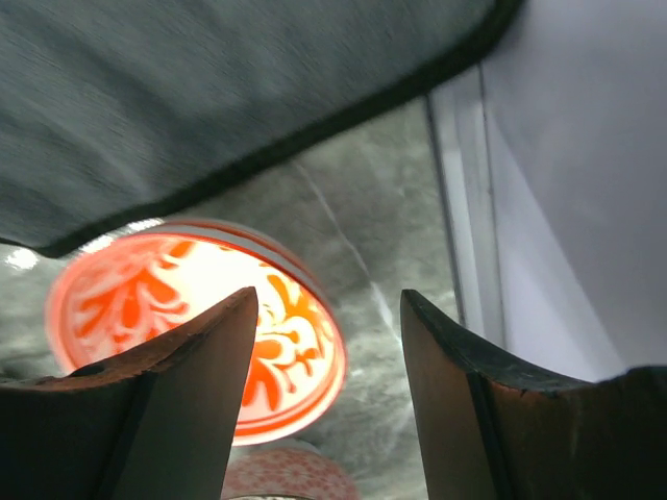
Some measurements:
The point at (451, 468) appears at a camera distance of 7.7cm.
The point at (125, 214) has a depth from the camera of 18.7cm.
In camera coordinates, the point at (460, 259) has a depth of 20.7cm.
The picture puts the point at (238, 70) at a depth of 15.4cm.
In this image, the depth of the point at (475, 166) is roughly 18.1cm.
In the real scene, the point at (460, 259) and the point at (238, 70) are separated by 13.4cm, point to point.
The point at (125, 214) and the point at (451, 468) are 17.2cm apart.
